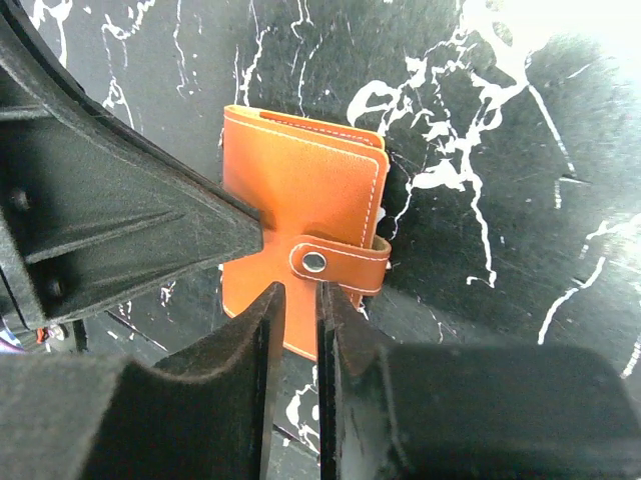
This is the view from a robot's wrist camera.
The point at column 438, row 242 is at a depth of one hundred fifty-seven millimetres.
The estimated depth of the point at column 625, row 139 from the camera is one hundred seventeen millimetres.
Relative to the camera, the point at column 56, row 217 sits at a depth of one hundred twenty-two millimetres.
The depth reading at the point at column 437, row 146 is one hundred forty-three millimetres.
